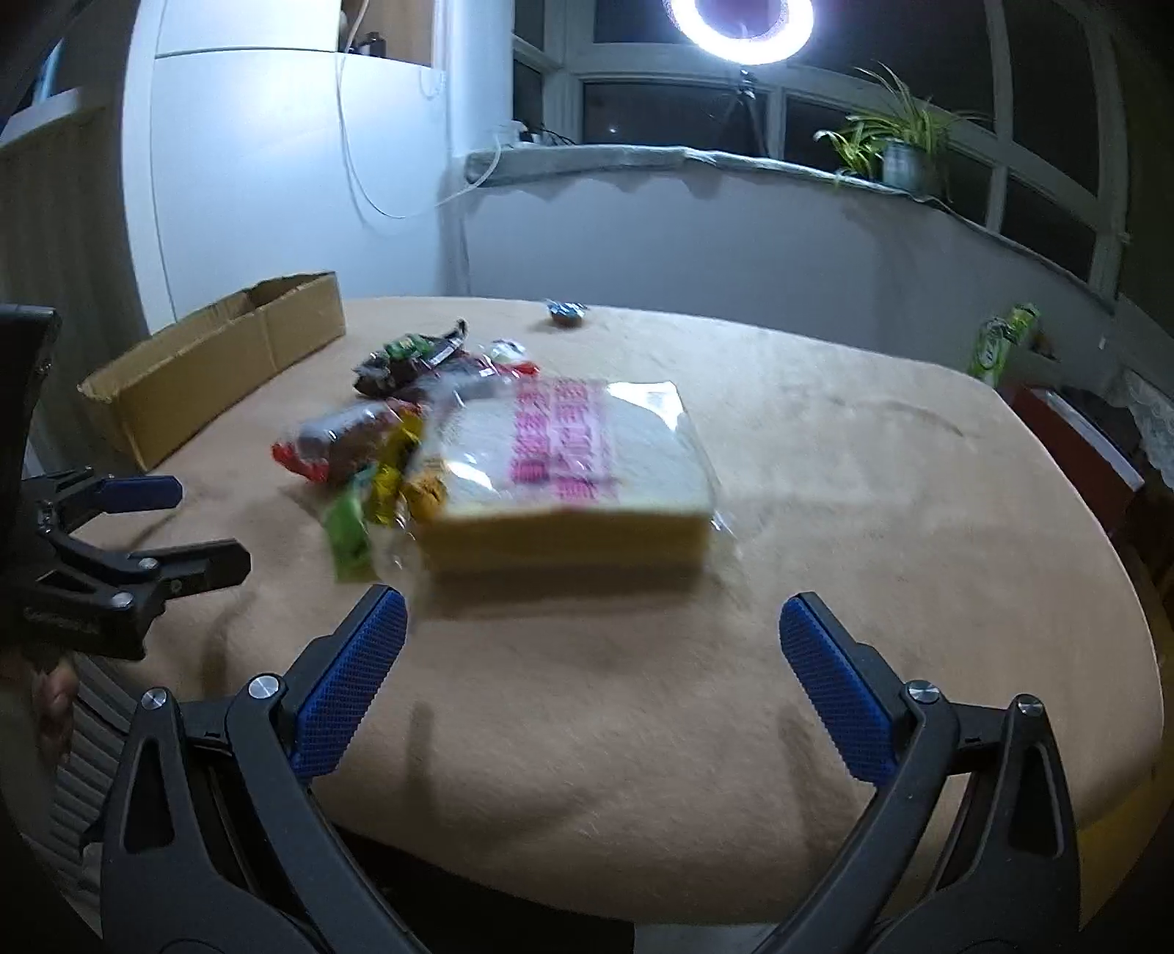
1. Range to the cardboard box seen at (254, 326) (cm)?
I'd say 27.7 cm.
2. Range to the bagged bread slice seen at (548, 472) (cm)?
I'd say 15.7 cm.
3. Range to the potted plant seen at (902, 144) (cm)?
I'd say 50.6 cm.
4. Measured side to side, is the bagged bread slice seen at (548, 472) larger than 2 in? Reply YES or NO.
YES
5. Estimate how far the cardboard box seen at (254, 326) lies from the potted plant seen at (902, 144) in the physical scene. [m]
About 0.979 m, straight-line.
